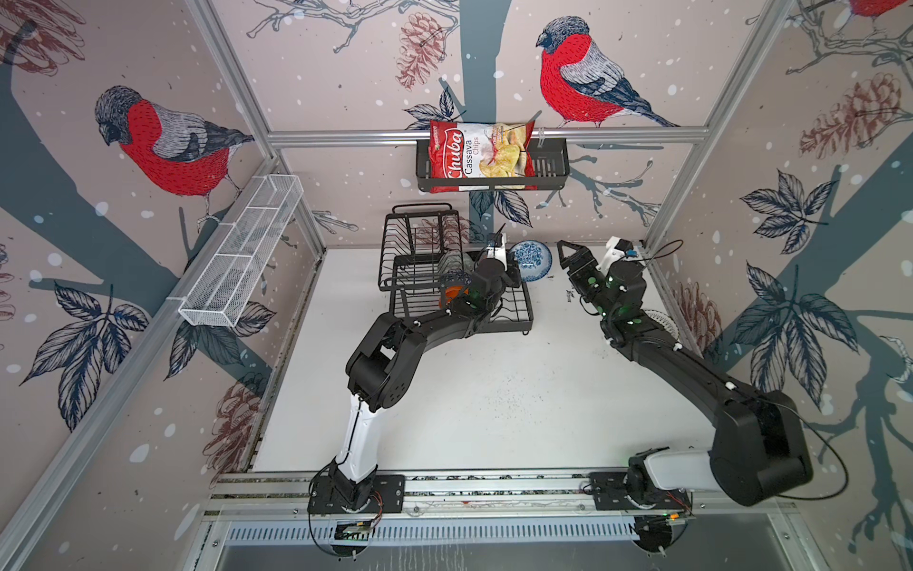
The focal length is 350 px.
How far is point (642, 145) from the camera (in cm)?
101.2
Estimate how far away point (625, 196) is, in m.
1.16
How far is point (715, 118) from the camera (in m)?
0.92
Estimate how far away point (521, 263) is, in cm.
95.0
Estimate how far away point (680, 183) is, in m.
1.08
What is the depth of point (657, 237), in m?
1.24
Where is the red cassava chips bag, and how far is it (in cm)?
(456, 150), 90.6 cm
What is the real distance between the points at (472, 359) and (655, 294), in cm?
63.8
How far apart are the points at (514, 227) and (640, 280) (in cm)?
66.8
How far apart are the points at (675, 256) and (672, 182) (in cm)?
24.4
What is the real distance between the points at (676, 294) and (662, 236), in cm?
22.1
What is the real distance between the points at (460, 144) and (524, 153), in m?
0.17
